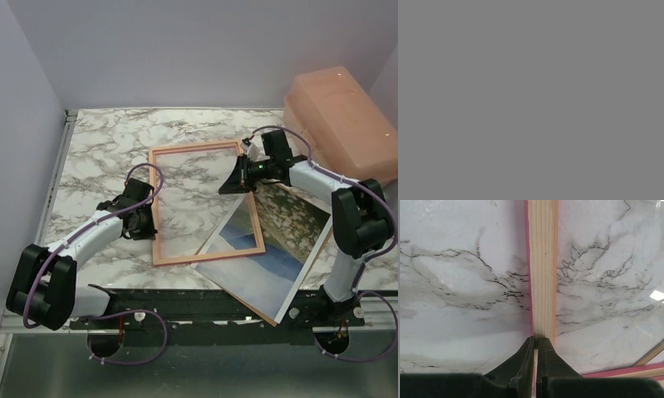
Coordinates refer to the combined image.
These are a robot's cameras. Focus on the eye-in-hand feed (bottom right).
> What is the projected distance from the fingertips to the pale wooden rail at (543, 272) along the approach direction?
About 0.9 inches.
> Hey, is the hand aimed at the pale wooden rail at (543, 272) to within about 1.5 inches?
Nope.
